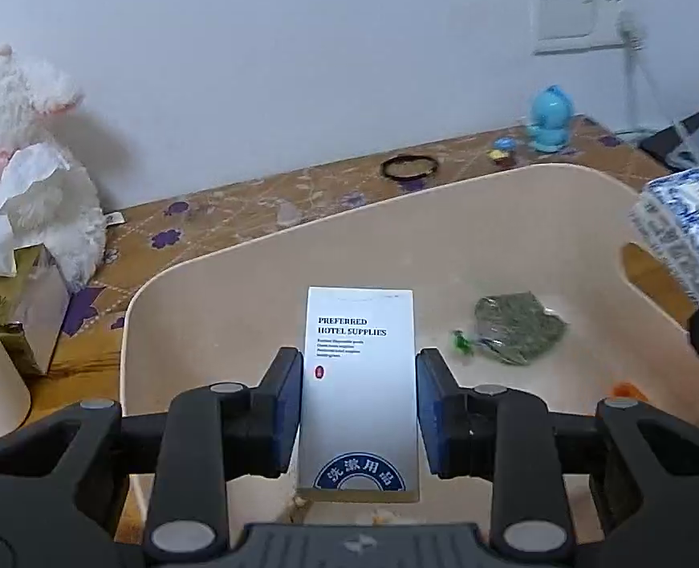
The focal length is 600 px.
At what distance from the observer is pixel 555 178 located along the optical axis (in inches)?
14.15

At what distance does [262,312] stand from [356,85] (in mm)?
344

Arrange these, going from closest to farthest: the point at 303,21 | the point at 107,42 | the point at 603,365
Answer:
1. the point at 603,365
2. the point at 107,42
3. the point at 303,21

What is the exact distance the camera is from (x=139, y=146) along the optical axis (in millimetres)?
569

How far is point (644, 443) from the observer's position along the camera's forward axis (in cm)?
8.1

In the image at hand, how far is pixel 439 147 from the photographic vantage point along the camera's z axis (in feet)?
2.11

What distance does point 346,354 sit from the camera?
149 millimetres

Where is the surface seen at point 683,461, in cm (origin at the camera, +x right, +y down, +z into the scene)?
(5.2, 2.9, 8.2)

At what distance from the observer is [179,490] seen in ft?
0.24

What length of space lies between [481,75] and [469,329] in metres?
0.36

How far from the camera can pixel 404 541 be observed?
63 millimetres

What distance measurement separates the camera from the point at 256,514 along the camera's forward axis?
315mm

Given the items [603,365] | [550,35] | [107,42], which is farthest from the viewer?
[550,35]

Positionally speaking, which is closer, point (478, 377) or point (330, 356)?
point (330, 356)

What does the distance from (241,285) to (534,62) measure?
1.607 feet

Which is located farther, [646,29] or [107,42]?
[646,29]

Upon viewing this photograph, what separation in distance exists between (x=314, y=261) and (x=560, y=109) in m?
0.38

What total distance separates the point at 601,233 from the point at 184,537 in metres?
0.34

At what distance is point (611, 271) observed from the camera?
0.35m

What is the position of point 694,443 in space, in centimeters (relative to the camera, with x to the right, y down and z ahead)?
(5.3, 2.6, 8.1)

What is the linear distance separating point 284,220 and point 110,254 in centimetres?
16.9

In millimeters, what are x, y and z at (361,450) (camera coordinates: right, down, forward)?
(3, 39, 136)

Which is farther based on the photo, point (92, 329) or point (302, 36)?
point (302, 36)
